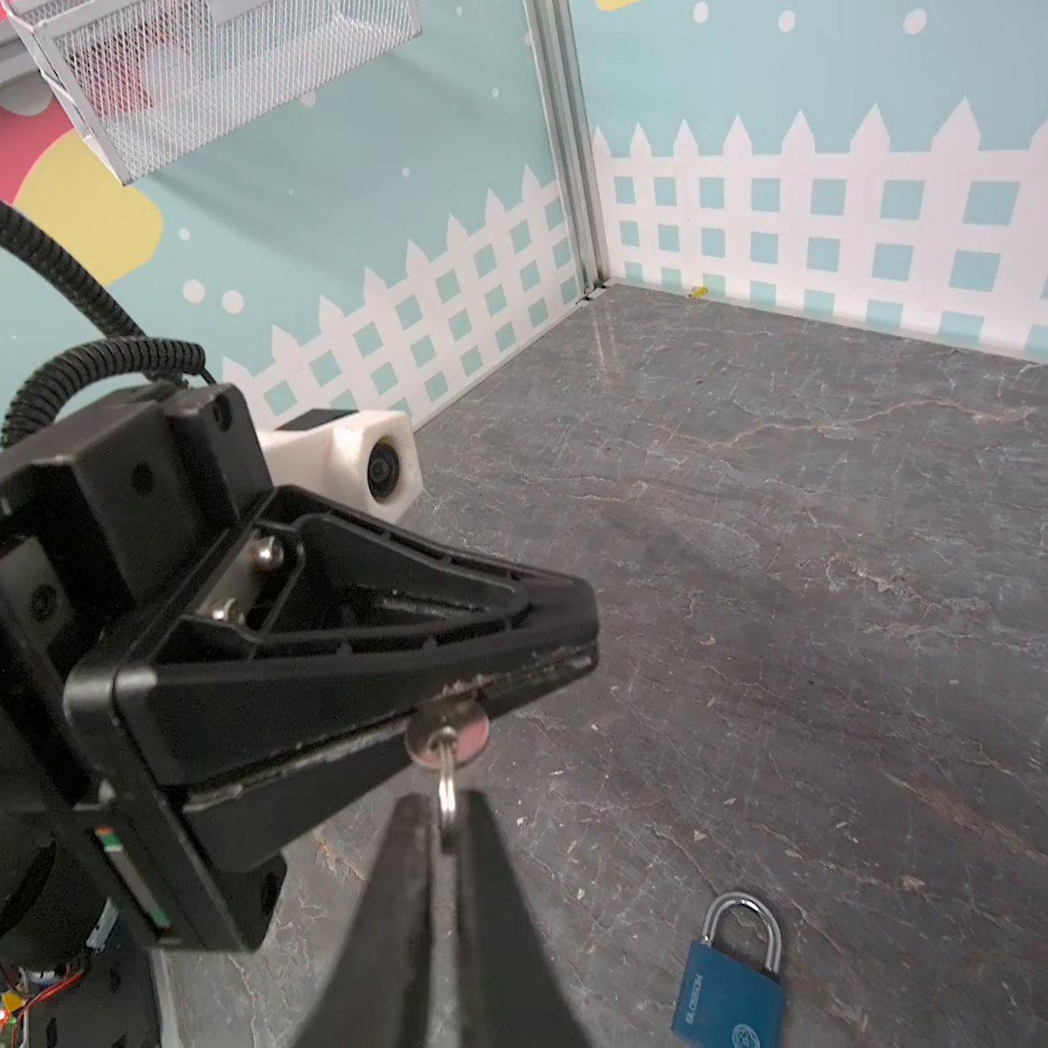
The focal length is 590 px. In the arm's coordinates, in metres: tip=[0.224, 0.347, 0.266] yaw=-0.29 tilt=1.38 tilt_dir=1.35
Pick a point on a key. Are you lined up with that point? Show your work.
Key: pixel (458, 734)
Spot straight below the gripper: below the picture
Gap right in the picture: about 0.005 m
Gap up in the picture: about 0.015 m
Picture right, in the arm's axes = (cos(yaw), sin(yaw)) = (cos(-0.29), sin(-0.29)) = (0.958, -0.286)
Picture up, in the arm's axes = (-sin(yaw), cos(yaw)) = (0.286, 0.958)
Move = gap right * picture right + gap up * picture up = 0.005 * (0.958, -0.286) + 0.015 * (0.286, 0.958) = (0.009, 0.013) m
Target = tip + move = (0.224, 0.347) + (0.009, 0.013) = (0.233, 0.360) m
Distance to move = sqrt(0.009^2 + 0.013^2) = 0.016 m
Lined up (within 0.02 m)? 0.016 < 0.02, so yes
